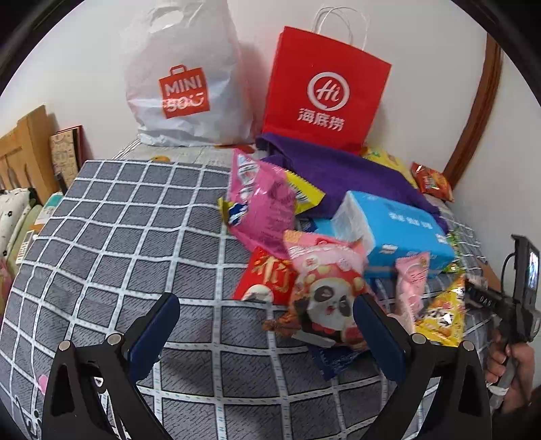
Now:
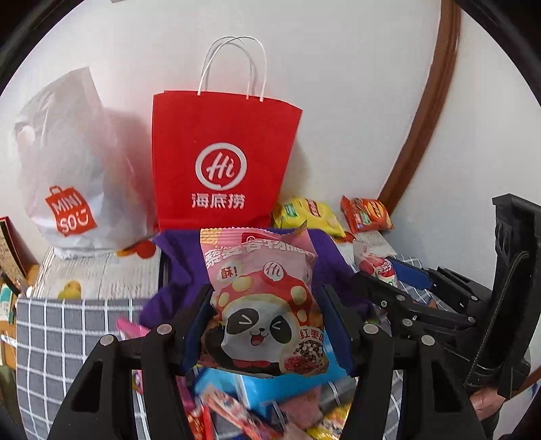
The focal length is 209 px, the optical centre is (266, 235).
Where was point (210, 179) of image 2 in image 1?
[318, 99]
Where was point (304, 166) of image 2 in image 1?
[385, 122]
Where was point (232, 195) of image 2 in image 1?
[334, 118]
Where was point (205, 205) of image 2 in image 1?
[309, 120]
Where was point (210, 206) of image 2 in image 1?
[313, 123]
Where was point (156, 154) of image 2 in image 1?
[278, 68]
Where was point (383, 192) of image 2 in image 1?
[447, 168]
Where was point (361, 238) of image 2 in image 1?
[428, 197]
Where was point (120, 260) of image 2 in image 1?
[219, 149]
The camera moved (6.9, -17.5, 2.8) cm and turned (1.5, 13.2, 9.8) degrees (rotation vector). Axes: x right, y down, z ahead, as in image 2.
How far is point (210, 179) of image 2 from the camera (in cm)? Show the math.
In image 1: (318, 99)
Lens distortion: too large to triangulate
Depth by eye ≈ 33.1 cm
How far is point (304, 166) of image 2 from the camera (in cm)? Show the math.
In image 1: (385, 122)
Lens distortion: too large to triangulate
Depth by eye ≈ 49.2 cm
